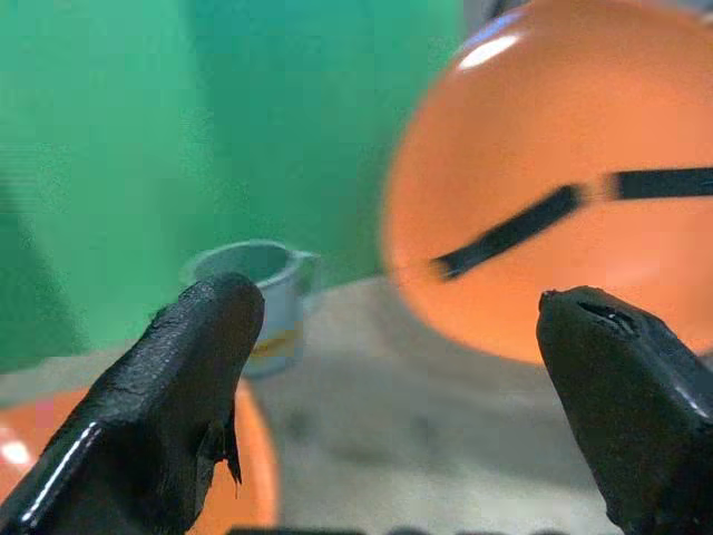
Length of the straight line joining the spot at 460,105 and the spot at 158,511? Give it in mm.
260 mm.

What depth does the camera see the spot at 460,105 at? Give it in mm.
271 mm.

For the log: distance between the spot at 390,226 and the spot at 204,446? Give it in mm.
211 mm.

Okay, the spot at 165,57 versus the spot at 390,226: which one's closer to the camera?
The spot at 390,226.

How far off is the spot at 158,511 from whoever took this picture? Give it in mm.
65 mm.

